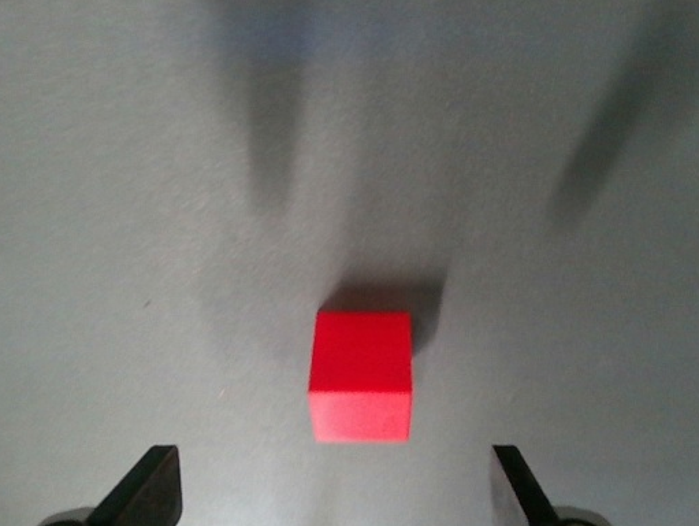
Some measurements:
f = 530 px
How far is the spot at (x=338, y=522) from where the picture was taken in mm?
roughly 319 mm
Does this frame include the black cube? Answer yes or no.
no
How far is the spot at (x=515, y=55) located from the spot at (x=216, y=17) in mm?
roughly 79 mm
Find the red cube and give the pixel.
(x=360, y=376)
